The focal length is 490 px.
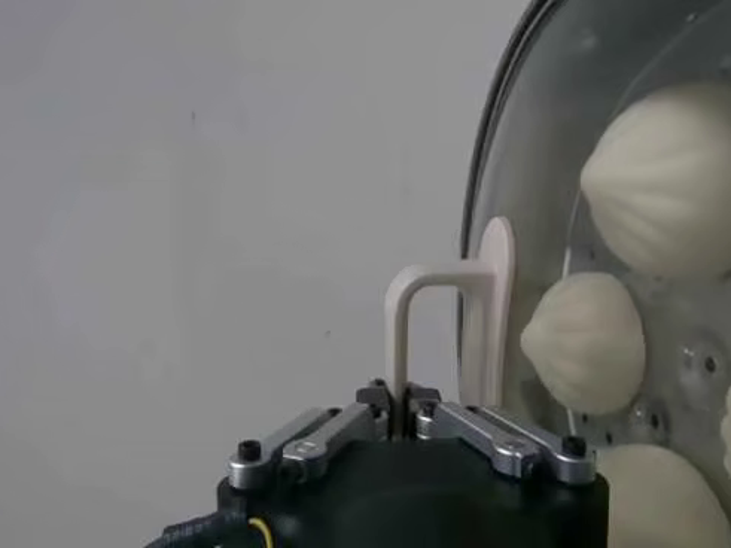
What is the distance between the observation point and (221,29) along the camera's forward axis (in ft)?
1.558

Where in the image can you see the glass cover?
[495,179]

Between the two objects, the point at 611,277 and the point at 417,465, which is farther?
the point at 611,277

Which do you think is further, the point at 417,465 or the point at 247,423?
the point at 247,423

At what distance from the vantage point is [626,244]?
230 mm

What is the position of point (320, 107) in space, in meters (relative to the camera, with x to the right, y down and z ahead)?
(-0.045, -0.166, 0.491)

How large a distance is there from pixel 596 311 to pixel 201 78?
1.383 feet

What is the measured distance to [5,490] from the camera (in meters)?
0.557

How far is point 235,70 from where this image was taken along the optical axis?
0.482 m

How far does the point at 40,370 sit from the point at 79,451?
4.03 inches

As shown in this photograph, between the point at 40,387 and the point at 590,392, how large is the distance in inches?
22.03

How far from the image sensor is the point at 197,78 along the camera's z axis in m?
0.482

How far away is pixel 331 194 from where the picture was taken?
1.661 ft

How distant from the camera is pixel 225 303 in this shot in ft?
1.711

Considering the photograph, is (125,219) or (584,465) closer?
(584,465)

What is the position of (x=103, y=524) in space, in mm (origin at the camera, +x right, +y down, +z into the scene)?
(-305, 292, 564)

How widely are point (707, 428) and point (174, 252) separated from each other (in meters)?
0.470

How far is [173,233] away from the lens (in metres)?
0.508
